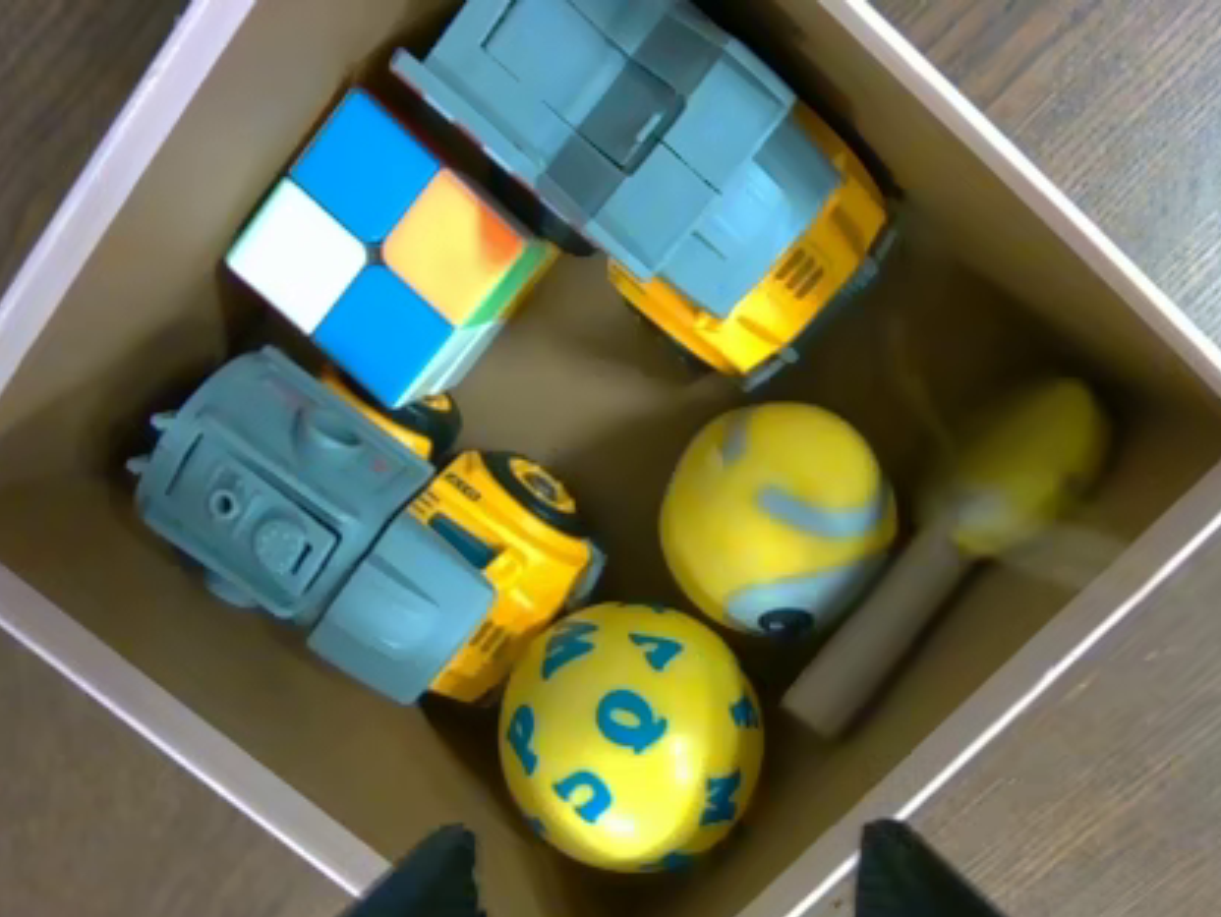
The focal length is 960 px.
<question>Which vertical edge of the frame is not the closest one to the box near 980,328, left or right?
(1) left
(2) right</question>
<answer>(1)</answer>
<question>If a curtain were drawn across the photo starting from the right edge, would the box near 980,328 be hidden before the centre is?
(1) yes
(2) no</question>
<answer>(1)</answer>
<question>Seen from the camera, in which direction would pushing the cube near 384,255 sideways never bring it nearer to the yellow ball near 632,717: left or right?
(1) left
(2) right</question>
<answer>(1)</answer>
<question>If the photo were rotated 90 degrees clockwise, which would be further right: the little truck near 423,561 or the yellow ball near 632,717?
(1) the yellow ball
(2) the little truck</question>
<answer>(2)</answer>
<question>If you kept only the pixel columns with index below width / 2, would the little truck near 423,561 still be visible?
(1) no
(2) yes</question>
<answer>(2)</answer>
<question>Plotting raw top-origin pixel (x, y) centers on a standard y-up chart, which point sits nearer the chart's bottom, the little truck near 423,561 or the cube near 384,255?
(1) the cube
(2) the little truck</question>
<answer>(1)</answer>
